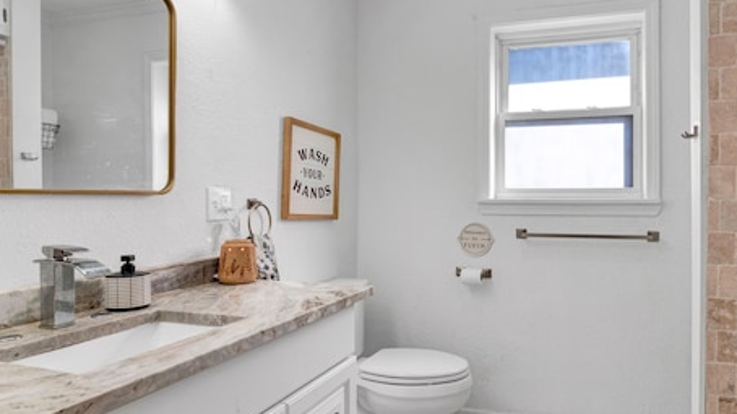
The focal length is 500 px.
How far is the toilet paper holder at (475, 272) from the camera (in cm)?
250.4
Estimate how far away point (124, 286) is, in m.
1.260
